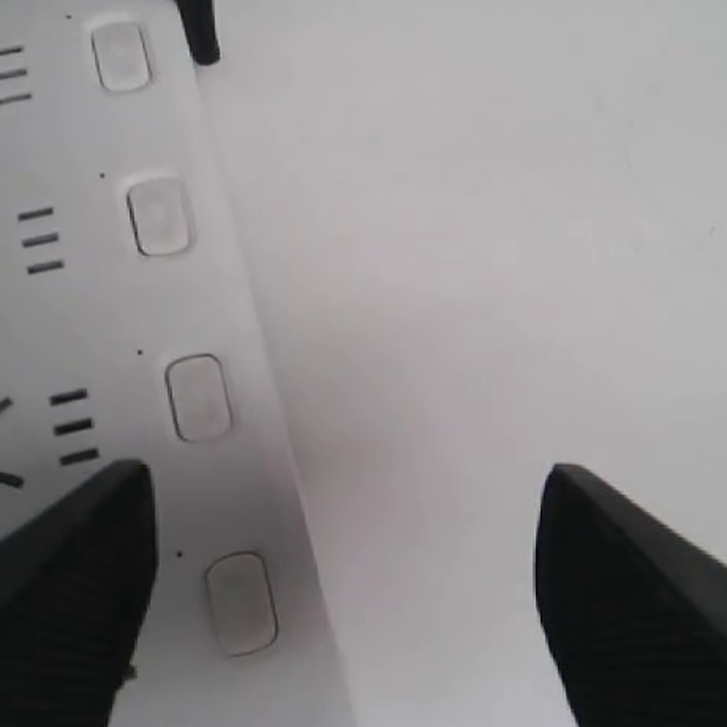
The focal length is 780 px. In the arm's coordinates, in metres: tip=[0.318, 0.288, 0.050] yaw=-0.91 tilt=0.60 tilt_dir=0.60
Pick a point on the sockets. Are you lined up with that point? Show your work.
Sockets: pixel (30, 436)
Going straight down, the gripper lands at: (328, 549)
Offset right in the image: about -0.060 m
Offset up in the image: about 0.022 m
Image right, in the arm's axes = (cos(yaw), sin(yaw)) = (cos(-0.91), sin(-0.91)) = (0.614, -0.790)
Image up, in the arm's axes = (-sin(yaw), cos(yaw)) = (0.790, 0.614)
Move = offset right * image right + offset up * image up = -0.060 * (0.614, -0.790) + 0.022 * (0.790, 0.614) = (-0.019, 0.061) m
Goal = tip + move = (0.318, 0.288) + (-0.019, 0.061) = (0.299, 0.349) m
Distance to move = sqrt((-0.019)^2 + 0.061^2) = 0.064 m
Lined up (within 0.02 m)? 0.064 >= 0.02, so no
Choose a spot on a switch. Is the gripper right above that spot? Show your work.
Switch: pixel (237, 602)
Going straight down, the gripper lands at: (328, 549)
Offset right in the image: about -0.019 m
Offset up in the image: about -0.009 m
Image right, in the arm's axes = (cos(yaw), sin(yaw)) = (cos(-0.91), sin(-0.91)) = (0.614, -0.790)
Image up, in the arm's axes = (-sin(yaw), cos(yaw)) = (0.790, 0.614)
Move = offset right * image right + offset up * image up = -0.019 * (0.614, -0.790) + (-0.009) * (0.790, 0.614) = (-0.019, 0.009) m
Goal = tip + move = (0.318, 0.288) + (-0.019, 0.009) = (0.299, 0.297) m
Distance to move = sqrt((-0.019)^2 + 0.009^2) = 0.021 m
Lined up (within 0.02 m)? 0.021 >= 0.02, so no
